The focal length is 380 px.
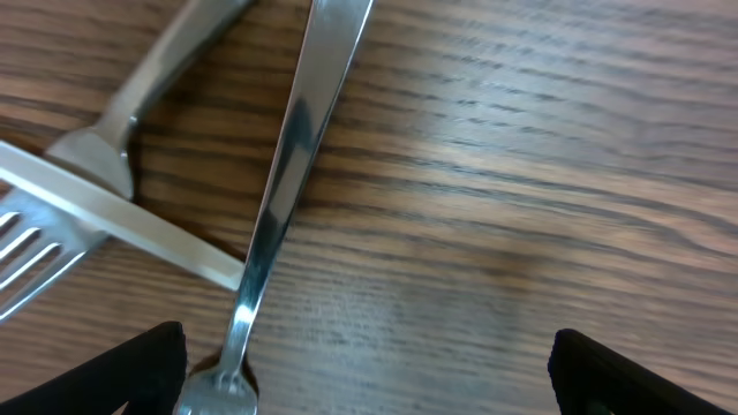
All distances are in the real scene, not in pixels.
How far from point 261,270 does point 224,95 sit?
0.161 feet

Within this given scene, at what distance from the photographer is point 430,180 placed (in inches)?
3.97

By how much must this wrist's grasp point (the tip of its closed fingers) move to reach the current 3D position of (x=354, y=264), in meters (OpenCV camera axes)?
(-0.004, -0.018, 0.013)

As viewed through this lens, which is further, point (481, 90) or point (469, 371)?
point (469, 371)

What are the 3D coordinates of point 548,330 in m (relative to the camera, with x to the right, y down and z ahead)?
(0.053, 0.036, 0.112)

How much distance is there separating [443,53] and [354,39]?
0.022 metres

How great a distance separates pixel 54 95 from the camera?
98 mm

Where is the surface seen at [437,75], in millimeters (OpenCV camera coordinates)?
(17, -33, 94)

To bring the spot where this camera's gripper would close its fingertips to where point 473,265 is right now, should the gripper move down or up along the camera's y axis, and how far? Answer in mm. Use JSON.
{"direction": "up", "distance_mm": 17}

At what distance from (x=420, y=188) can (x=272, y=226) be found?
4.2 cm

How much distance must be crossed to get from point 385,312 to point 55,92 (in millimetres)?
108

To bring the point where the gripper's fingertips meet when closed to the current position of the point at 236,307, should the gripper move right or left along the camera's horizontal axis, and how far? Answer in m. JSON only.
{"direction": "left", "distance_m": 0.039}

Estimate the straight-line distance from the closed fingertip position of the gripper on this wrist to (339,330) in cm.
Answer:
2.1

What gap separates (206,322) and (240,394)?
0.089 ft

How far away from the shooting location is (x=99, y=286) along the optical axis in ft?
0.369

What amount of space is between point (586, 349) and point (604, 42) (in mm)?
73

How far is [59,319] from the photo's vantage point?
0.116m

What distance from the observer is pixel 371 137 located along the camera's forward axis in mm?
98

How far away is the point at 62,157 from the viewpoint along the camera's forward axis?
10.2 cm

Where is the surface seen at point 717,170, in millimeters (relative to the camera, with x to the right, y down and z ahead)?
(91, -10, 97)

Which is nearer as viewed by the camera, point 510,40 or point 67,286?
point 510,40

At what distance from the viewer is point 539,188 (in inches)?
3.95

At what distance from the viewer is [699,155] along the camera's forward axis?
0.097 meters

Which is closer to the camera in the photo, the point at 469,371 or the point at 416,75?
the point at 416,75

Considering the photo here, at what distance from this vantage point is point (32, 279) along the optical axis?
0.112m
